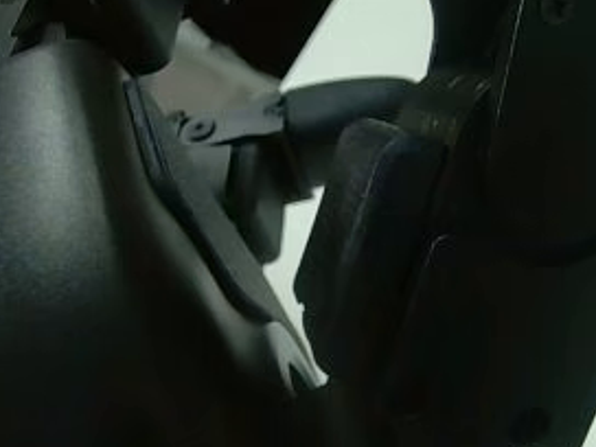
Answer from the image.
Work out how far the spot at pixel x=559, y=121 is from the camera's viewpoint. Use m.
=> 0.069 m
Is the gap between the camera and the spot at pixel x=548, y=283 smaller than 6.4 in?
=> yes
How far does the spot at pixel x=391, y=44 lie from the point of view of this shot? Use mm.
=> 369 mm
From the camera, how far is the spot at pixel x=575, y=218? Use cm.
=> 7.1 cm
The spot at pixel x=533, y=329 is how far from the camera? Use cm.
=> 7.3 cm
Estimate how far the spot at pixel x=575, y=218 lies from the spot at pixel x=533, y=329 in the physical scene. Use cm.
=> 1.4 cm
